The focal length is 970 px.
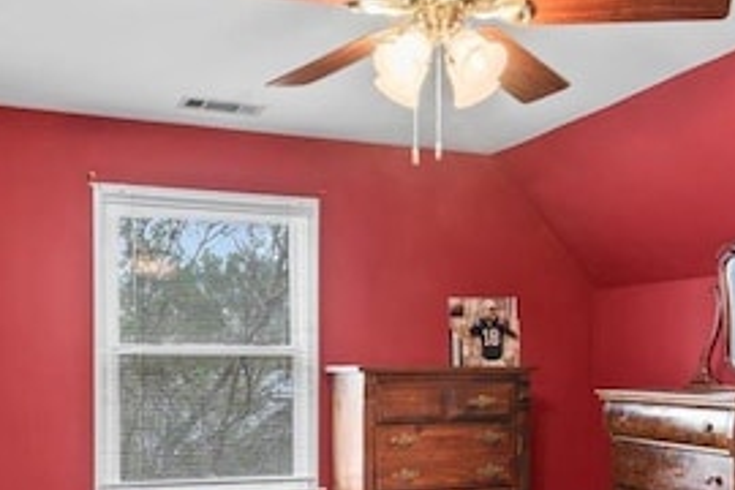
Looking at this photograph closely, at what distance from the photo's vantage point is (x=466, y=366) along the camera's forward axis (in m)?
4.79

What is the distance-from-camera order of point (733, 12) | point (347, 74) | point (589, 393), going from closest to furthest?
point (733, 12)
point (347, 74)
point (589, 393)

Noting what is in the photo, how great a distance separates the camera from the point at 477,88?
242 centimetres

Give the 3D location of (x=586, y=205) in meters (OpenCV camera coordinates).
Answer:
(1.11, -0.19, 4.88)

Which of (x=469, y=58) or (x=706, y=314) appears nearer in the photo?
(x=469, y=58)

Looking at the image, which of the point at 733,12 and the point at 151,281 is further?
the point at 151,281

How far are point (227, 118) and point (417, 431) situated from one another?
1675mm

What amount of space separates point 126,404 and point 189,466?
0.42 metres

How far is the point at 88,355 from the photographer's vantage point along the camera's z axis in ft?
14.5

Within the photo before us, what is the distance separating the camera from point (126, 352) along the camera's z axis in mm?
4465

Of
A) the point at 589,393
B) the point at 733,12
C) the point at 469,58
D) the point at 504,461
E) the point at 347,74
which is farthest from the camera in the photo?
the point at 589,393

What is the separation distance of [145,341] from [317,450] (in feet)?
3.22

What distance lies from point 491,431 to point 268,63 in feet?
6.48

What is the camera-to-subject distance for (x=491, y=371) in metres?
4.48

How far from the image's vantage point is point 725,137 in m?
3.78

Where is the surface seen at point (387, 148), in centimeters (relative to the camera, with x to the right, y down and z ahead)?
(11, -48, 503)

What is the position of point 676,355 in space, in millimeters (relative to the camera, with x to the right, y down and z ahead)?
(1543, 551, 4711)

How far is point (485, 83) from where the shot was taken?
2.40 meters

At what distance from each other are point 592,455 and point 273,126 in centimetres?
248

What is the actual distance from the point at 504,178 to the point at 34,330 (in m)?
2.51

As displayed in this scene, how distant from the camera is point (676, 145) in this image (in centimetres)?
403

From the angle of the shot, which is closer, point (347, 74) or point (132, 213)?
point (347, 74)

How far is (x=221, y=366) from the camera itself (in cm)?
462
